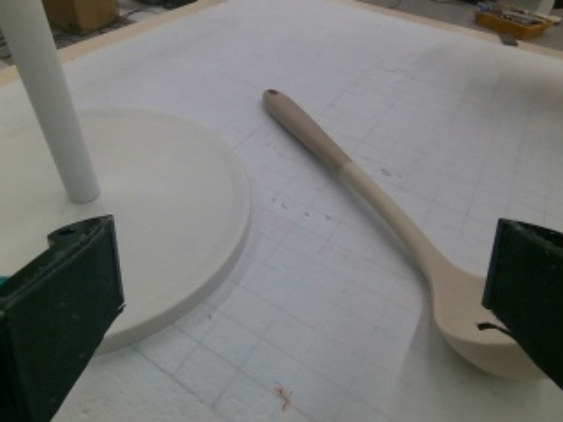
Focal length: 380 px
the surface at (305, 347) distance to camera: 18.9 cm.
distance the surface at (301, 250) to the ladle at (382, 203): 6.6 cm.
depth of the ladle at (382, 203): 25.7 cm.
